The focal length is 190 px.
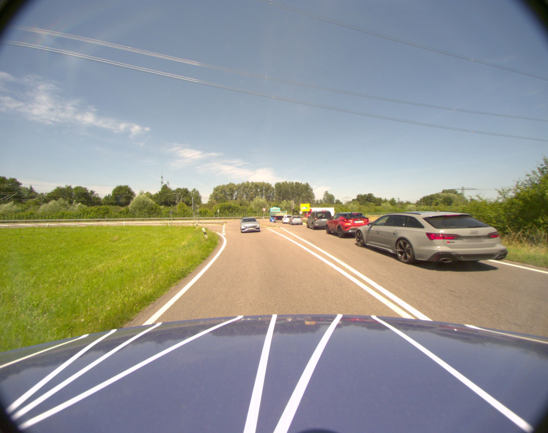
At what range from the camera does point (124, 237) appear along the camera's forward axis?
19.9 meters

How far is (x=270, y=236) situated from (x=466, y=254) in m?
11.6

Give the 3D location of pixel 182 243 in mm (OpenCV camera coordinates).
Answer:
(-6922, 1888, 14370)

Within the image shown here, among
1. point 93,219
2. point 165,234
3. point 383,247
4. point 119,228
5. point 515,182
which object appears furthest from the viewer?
point 93,219

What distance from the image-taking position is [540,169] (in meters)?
11.3

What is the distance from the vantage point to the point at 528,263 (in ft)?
17.2

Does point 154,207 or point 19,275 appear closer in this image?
point 19,275

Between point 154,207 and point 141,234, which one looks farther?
point 154,207

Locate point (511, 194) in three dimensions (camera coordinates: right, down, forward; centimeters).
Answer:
(1460, -148, 1185)

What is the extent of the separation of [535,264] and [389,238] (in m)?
3.43

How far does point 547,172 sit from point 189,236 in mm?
26132

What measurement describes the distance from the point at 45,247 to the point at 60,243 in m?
2.70

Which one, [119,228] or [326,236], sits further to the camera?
[119,228]

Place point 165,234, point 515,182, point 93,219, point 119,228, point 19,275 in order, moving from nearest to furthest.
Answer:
point 19,275
point 515,182
point 165,234
point 119,228
point 93,219

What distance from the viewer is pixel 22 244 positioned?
15213 mm

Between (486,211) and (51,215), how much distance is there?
8087 cm

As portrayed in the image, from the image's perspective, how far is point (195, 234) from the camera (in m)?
20.0

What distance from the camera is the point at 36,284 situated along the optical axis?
6652 mm

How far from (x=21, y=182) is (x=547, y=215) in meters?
126

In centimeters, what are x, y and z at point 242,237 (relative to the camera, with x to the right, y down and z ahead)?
(-263, 150, 1542)

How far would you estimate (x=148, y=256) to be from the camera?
35.1ft

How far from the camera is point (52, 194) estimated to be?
71958 mm

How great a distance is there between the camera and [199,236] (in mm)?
16627
